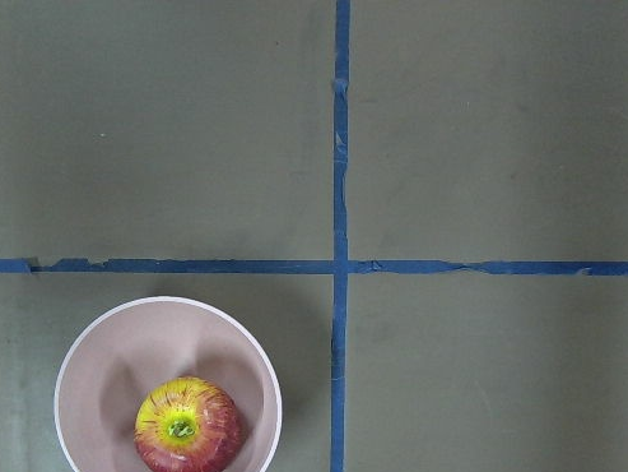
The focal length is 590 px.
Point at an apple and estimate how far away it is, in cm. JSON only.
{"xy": [187, 421], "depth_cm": 38.9}
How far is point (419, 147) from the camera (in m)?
0.427
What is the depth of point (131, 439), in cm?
43.6
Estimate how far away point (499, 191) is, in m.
0.428
